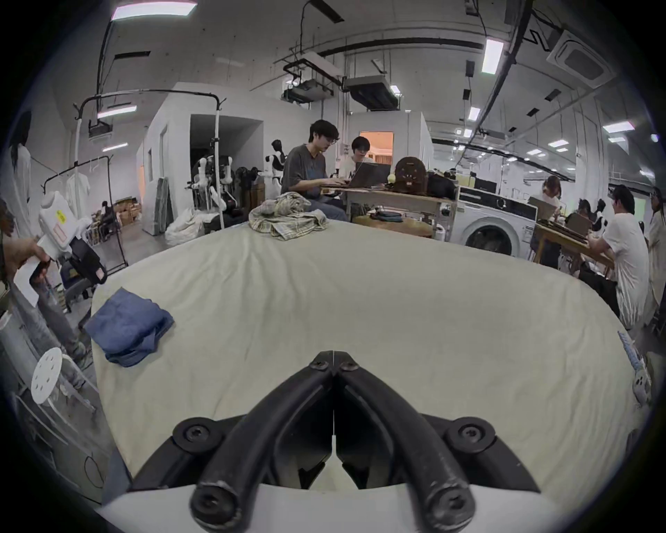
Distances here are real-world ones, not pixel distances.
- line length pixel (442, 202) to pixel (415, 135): 522.8 cm.
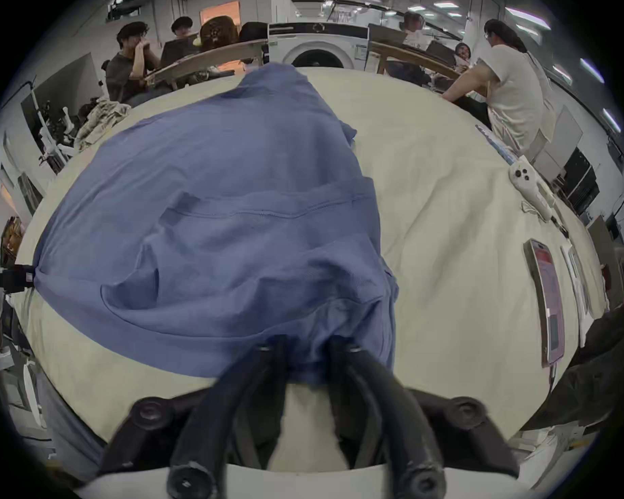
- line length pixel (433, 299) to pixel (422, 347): 3.6 cm.
